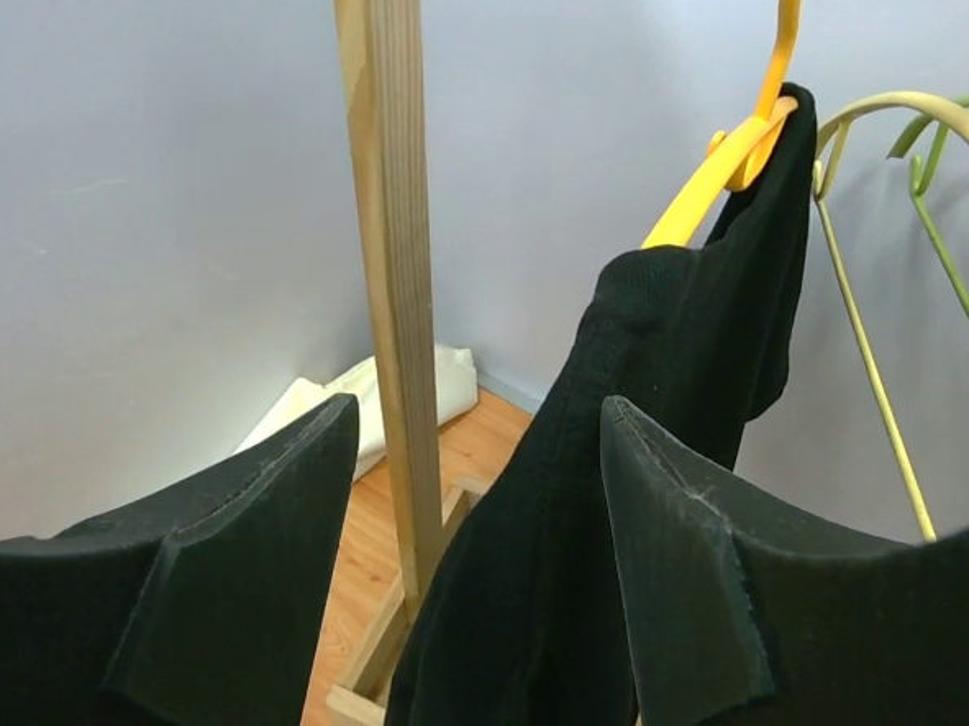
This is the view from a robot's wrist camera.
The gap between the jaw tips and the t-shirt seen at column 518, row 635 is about 2 inches.
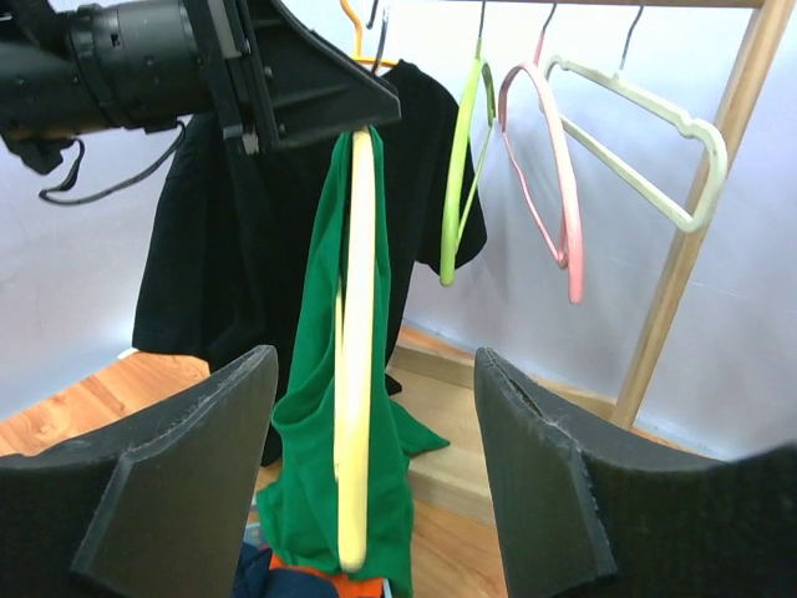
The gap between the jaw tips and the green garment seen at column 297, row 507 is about 13 inches.
